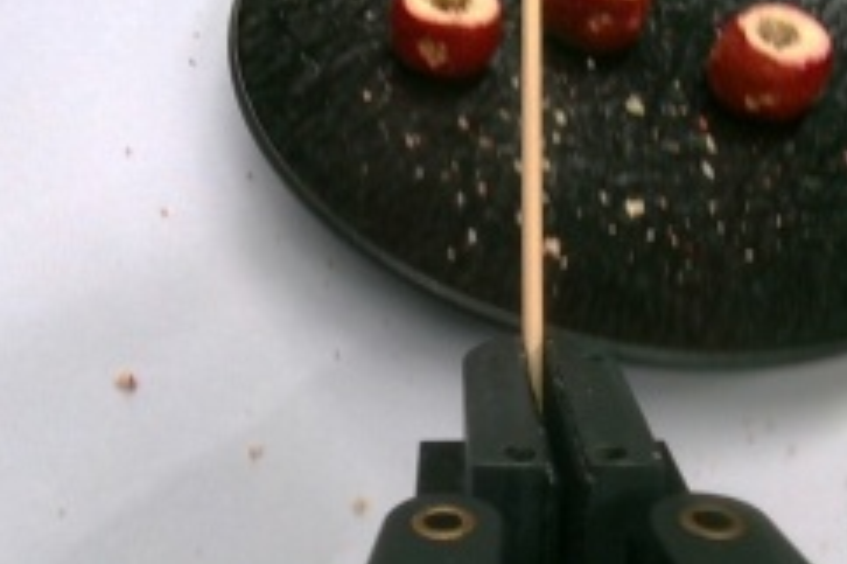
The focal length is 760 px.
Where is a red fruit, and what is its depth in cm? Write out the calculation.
Position in the image: (771, 50)
Edges: (708, 63), (831, 63)
Span in the image = 831 - 708 = 123 px
Physical span: about 3.1 cm
Depth = focal length * physical span / span in the image = 760 * 3.1 / 123 = 19.2 cm
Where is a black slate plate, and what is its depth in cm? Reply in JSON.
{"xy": [757, 243], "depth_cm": 18.2}
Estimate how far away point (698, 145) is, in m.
0.20
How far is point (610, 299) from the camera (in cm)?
16.1
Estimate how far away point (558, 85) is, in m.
0.21
